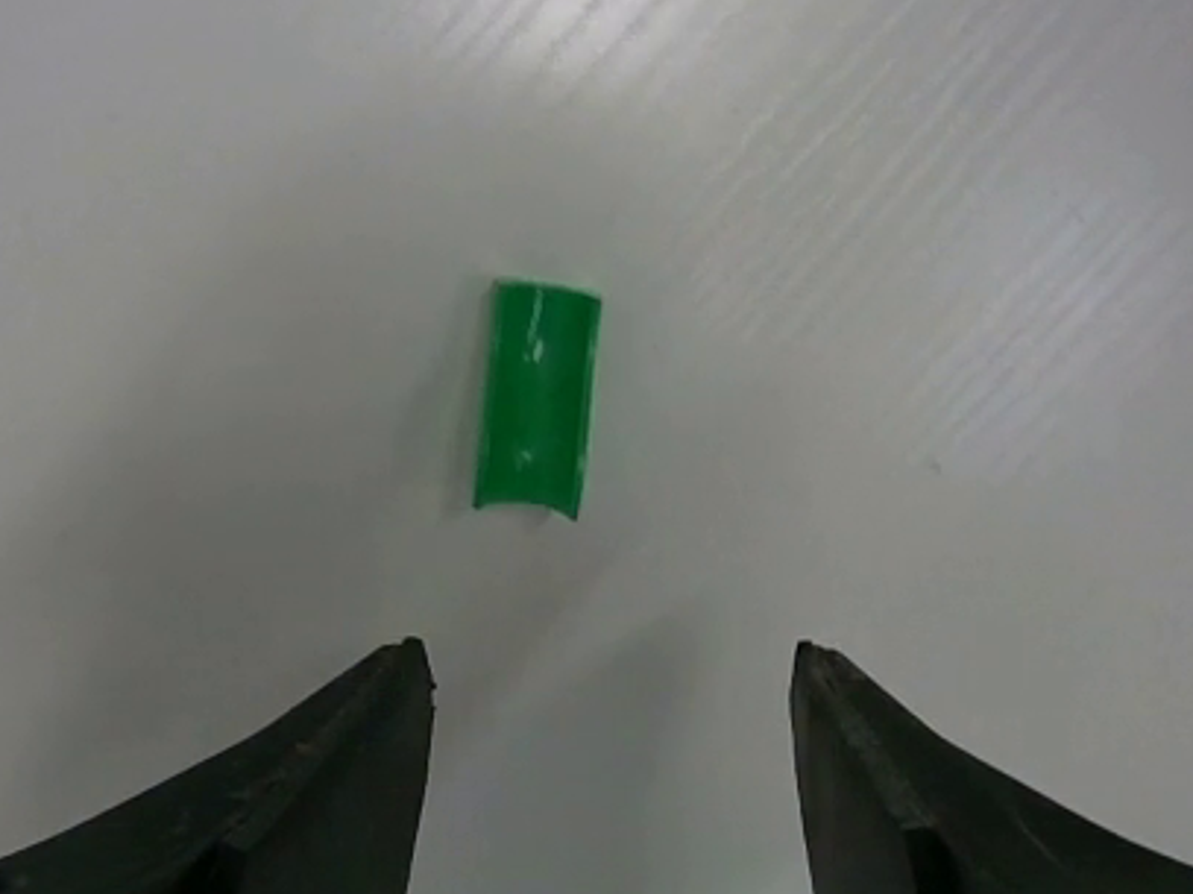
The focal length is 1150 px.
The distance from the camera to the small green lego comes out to seven inches.
